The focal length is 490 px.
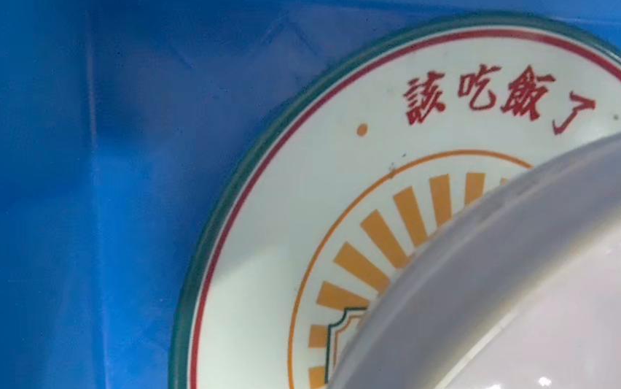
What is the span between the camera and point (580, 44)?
15.6 cm

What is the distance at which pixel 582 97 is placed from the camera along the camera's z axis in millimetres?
164

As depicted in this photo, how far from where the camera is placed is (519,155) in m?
0.170

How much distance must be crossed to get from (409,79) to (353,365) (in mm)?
92

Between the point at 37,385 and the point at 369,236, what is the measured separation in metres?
0.100

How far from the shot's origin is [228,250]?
13.3 centimetres

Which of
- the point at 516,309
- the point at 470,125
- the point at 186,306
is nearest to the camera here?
the point at 516,309

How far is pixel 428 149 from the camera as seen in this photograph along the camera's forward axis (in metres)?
0.160

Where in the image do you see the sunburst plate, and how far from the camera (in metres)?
[296, 225], 0.148 metres

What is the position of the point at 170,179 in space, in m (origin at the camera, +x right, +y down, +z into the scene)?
(-0.048, -0.004, 0.171)

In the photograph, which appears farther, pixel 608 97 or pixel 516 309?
pixel 608 97

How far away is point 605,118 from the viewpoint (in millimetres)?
167

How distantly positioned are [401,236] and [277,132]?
0.056 meters

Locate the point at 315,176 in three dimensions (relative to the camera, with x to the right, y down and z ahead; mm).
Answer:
(2, -4, 146)

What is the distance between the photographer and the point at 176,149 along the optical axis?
170 millimetres

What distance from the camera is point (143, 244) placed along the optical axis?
0.170 metres

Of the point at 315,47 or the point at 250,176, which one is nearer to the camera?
the point at 250,176

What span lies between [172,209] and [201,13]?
0.204ft
